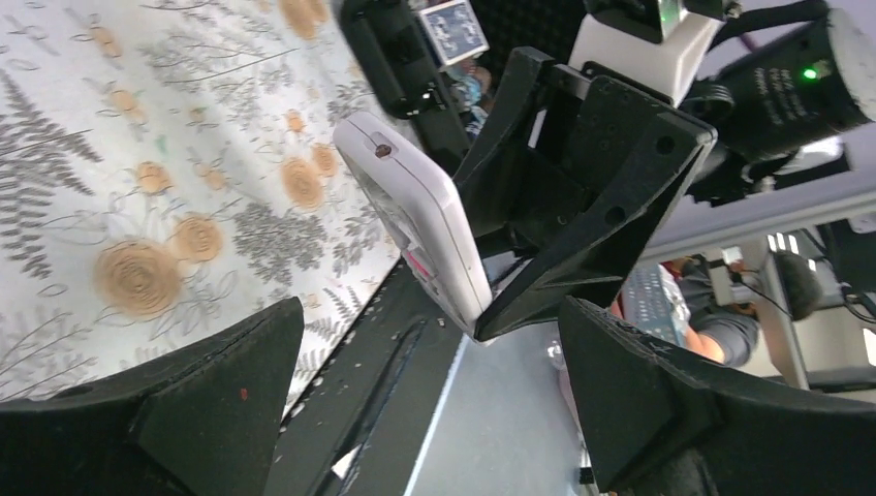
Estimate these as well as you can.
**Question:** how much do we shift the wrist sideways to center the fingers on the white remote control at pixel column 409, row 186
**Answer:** Left: 0.7 centimetres

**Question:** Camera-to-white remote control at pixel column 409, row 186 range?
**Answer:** About 13.1 centimetres

